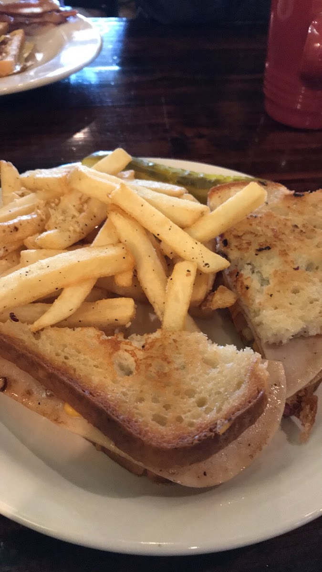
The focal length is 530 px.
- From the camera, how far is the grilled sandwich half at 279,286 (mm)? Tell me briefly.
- Approximately 211 mm.
